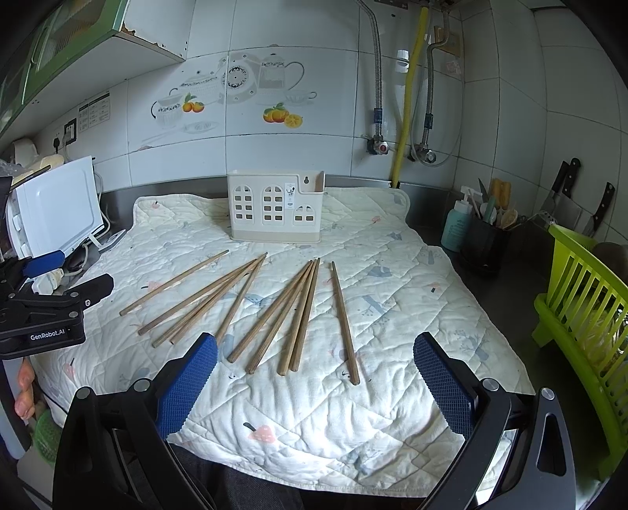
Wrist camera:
What's the length of the vector from pixel (x=310, y=188) to the teal bottle near (x=455, y=226)? Tell me briefly.
About 352 millimetres apart.
For the log: distance between pixel (x=285, y=79) and pixel (x=451, y=119)? Tell me briefly.
About 471 millimetres, straight-line.
Depth to the teal bottle near (x=455, y=226), please. Tell me briefly.
About 500 millimetres from the camera.
Estimate how far pixel (x=121, y=374) lies from pixel (x=383, y=388) in the physical scene. Tell me briefly.
Somewhere around 296 millimetres.
Next, the distance between pixel (x=151, y=152) and pixel (x=330, y=425). Tell me briefly.
That's roughly 756 millimetres.
